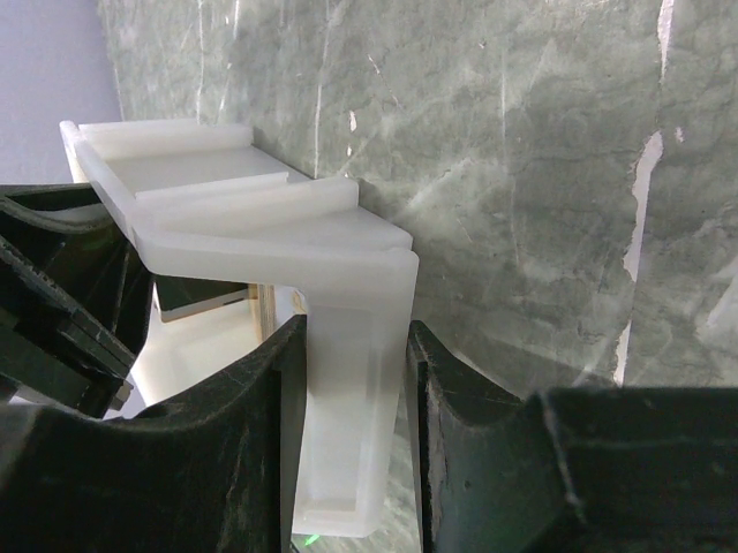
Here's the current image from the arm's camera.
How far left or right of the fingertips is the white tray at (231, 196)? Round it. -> 4 cm left
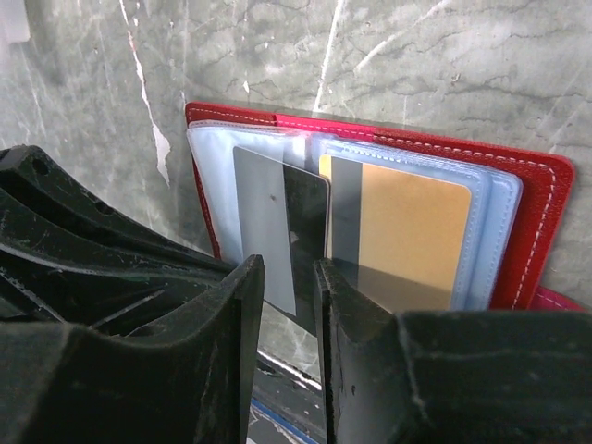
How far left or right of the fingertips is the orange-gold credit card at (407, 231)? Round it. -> 4 cm right
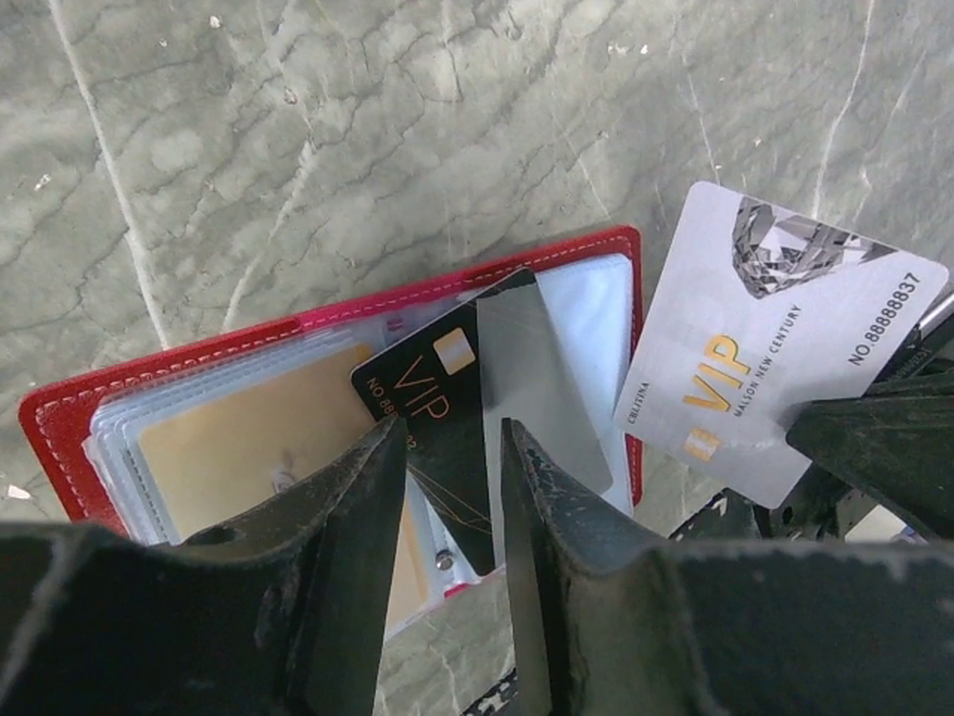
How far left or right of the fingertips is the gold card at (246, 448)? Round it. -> 5 cm left
